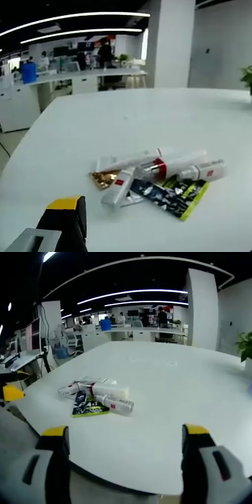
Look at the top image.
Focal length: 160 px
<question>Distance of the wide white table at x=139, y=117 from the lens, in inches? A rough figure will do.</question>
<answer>26 in</answer>
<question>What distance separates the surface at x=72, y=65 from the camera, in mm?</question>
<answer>3277 mm</answer>
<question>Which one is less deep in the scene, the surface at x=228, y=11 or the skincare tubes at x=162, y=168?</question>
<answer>the skincare tubes at x=162, y=168</answer>
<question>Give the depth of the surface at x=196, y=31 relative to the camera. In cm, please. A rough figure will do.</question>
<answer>297 cm</answer>
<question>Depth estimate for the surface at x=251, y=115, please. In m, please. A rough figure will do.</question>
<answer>0.65 m</answer>
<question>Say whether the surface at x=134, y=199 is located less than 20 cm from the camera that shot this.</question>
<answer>no</answer>
